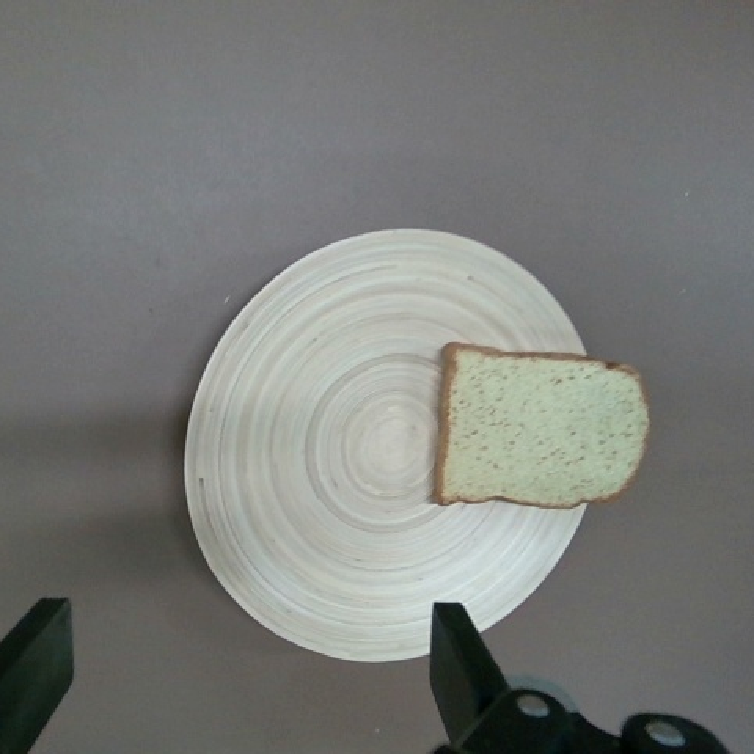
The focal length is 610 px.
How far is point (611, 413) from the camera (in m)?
0.417
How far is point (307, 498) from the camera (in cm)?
42.7
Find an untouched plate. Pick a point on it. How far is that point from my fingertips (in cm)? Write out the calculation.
Where the fingertips would meet: pixel (254, 614), depth ≈ 16.4 cm
Untouched plate: pixel (319, 456), depth ≈ 42.7 cm
Forward = object depth - fingertip depth = 42.7 - 16.4 = 26.3 cm
Right of the fingertips ≈ 2.9 cm
Down from the fingertips ≈ -1.2 cm
Straight-line distance = sqrt(forward^2 + right^2 + down^2) = sqrt(26.3^2 + 2.9^2 + (-1.2)^2) = 26.5 cm
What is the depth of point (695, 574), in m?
0.525
